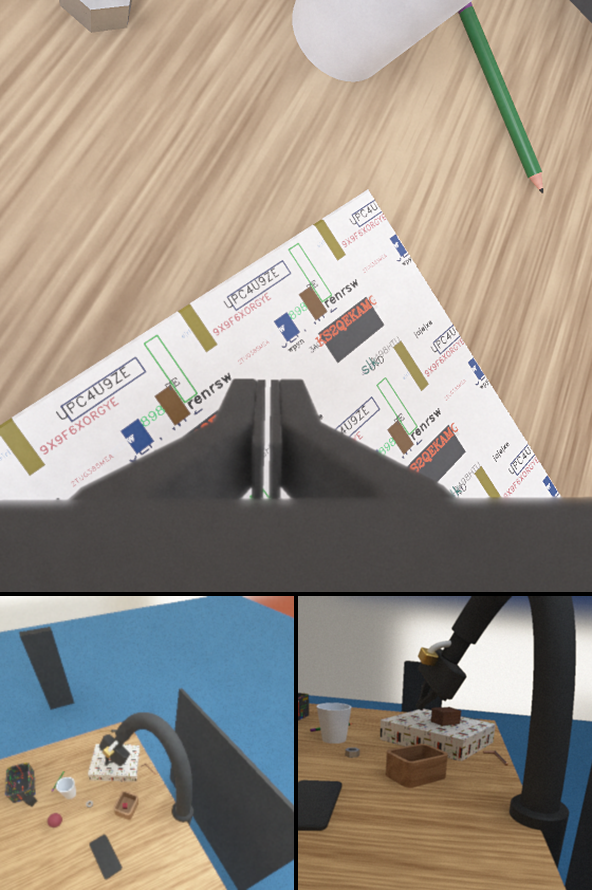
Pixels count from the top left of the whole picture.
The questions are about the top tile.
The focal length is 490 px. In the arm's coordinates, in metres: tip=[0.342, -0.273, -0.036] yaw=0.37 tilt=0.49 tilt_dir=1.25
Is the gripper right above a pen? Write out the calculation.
Pen: pixel (501, 95)
Spot straight below the gripper: (226, 400)
Error right in the picture ≈ 0.162 m
Error up in the picture ≈ 0.163 m
Picture right, in the arm's axes = (cos(yaw), sin(yaw)) = (cos(0.37), sin(0.37)) = (0.932, 0.362)
Picture up, in the arm's axes = (-sin(yaw), cos(yaw)) = (-0.362, 0.932)
Move = error right · picture right + error up · picture up = 0.162 · (0.932, 0.362) + 0.163 · (-0.362, 0.932) = (0.092, 0.211) m
New position = tip + move = (0.342, -0.273) + (0.092, 0.211) = (0.434, -0.062) m
Distance to move = √(0.092² + 0.211²) = 0.230 m
Lined up (within 0.02 m)? 0.230 ≥ 0.02, so no
